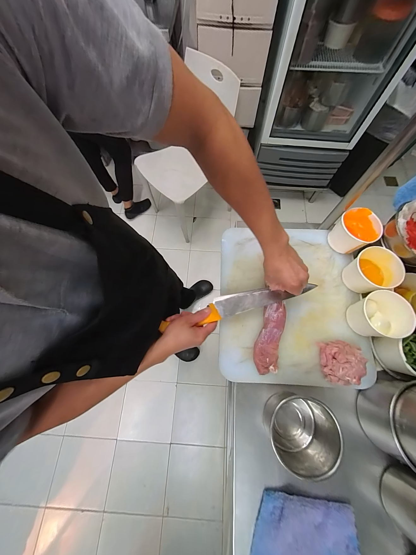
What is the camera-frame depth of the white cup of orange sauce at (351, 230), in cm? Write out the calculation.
Opposite edges: (327, 243), (379, 219)
Actual span across the line of sight ≈ 14.8 cm
Apparent span = √((379 − 327)² + (243 − 219)²) = 57 px
Focal length ≈ 200 px
Distance = focal length × actual span / apparent span = 200 × 14.8 / 57 = 51.9 cm
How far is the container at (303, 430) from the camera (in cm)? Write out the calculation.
Opposite edges: (302, 396), (302, 479)
Actual span across the line of sight ≈ 16.2 cm
Apparent span = 479 − 396 = 83 px
Distance = focal length × actual span / apparent span = 200 × 16.2 / 83 = 39.0 cm
